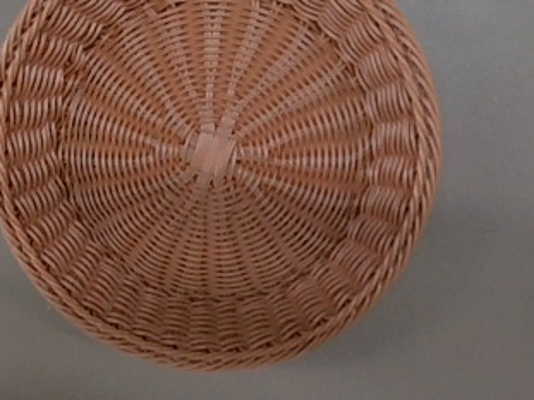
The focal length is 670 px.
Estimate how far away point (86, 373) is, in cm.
53.2
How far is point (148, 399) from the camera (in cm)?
53.3
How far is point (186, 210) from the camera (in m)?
0.48
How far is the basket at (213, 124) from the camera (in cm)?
42.4
